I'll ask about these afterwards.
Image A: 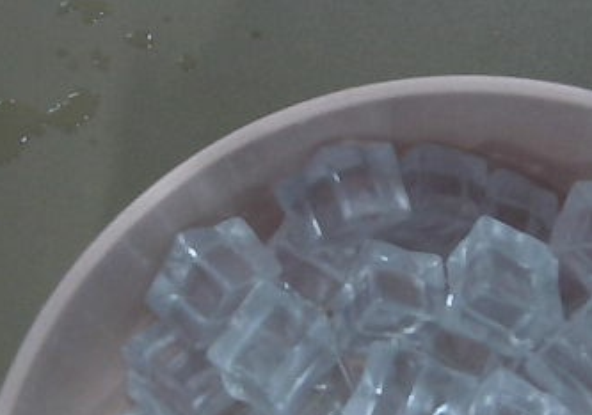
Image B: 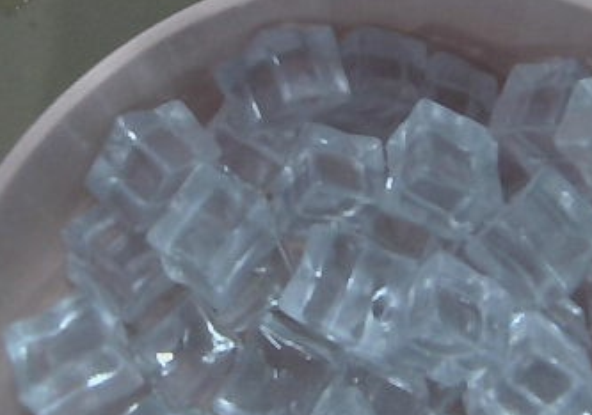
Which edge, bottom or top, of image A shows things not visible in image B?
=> Top
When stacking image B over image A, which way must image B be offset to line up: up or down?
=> Down
